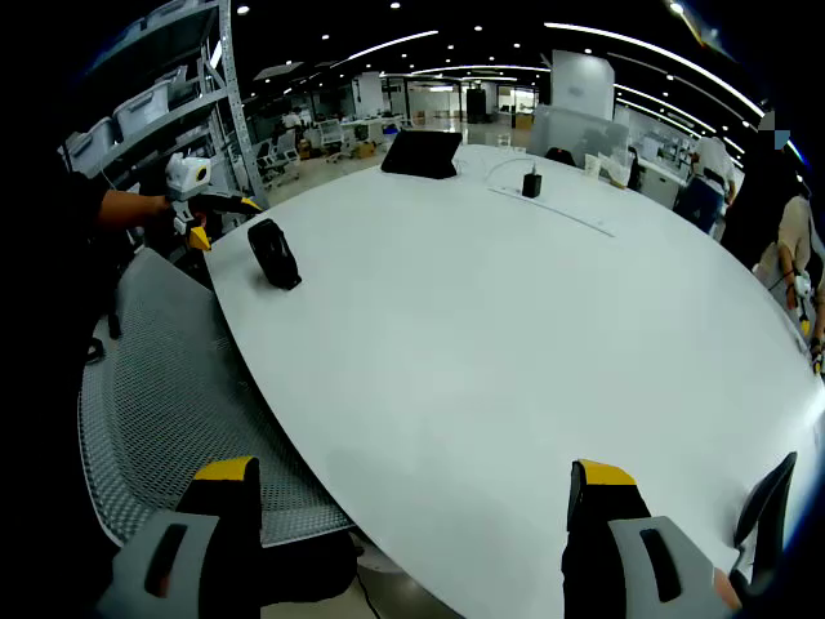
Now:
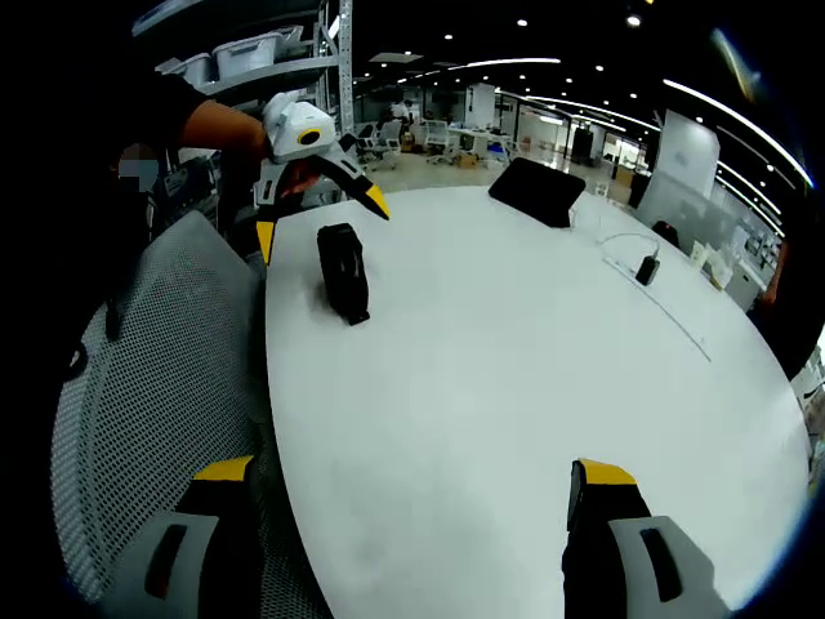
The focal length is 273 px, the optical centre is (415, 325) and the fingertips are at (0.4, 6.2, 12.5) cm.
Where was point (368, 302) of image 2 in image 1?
[298, 272]
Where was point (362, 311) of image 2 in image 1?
[295, 277]
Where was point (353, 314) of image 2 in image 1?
[289, 282]
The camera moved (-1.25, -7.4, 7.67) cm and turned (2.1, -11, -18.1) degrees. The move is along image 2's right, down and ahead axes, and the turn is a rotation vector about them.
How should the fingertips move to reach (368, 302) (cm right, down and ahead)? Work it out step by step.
Match in image 1: (298, 272)
Lens distortion: too large to triangulate
Estimated depth ≈ 31.3 cm
Right of the camera = (x - centre x) * depth / focal length = (368 - 415) * 31.3 / 273 = -5.4 cm
Down from the camera = (y - centre y) * depth / focal length = (302 - 325) * 31.3 / 273 = -2.6 cm
From the fingertips = (right, down, depth) - fingertips = (-5.4, -2.6, 31.3) - (0.4, 6.2, 12.5) = (-5.8, -8.8, 18.8) cm
Between the fingers? no
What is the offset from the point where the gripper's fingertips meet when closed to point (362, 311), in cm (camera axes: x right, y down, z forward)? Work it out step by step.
Match in image 1: (295, 277)
Lens distortion: too large to triangulate
Estimated depth ≈ 29.0 cm
Right of the camera = (x - centre x) * depth / focal length = (362 - 415) * 29.0 / 273 = -5.6 cm
Down from the camera = (y - centre y) * depth / focal length = (311 - 325) * 29.0 / 273 = -1.5 cm
From the fingertips = (right, down, depth) - fingertips = (-5.6, -1.5, 29.0) - (0.4, 6.2, 12.5) = (-6.0, -7.7, 16.5) cm
Between the fingers? no
